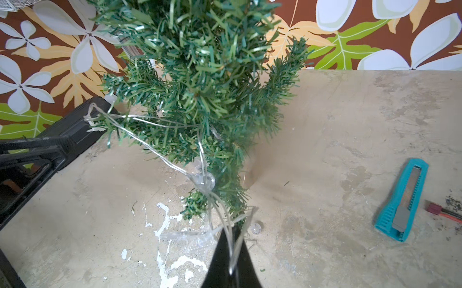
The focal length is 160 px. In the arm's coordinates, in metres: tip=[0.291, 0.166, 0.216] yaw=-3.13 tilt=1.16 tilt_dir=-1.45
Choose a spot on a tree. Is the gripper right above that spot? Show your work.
Tree: pixel (204, 39)
Going straight down, the gripper lands at: (262, 267)
Error right in the picture ~ -0.002 m
Error up in the picture ~ 0.091 m
Picture right, in the arm's axes = (cos(yaw), sin(yaw)) = (cos(-3.13), sin(-3.13)) = (-1.000, -0.012)
Picture up, in the arm's axes = (-sin(yaw), cos(yaw)) = (0.012, -1.000)
Move = error right * picture right + error up * picture up = -0.002 * (-1.000, -0.012) + 0.091 * (0.012, -1.000) = (0.003, -0.091) m
New position = tip + move = (0.291, 0.166) + (0.003, -0.091) = (0.294, 0.075) m
Length of the move = sqrt(0.003**2 + (-0.091)**2) = 0.091 m
Lined up (within 0.02 m)? 0.091 >= 0.02, so no
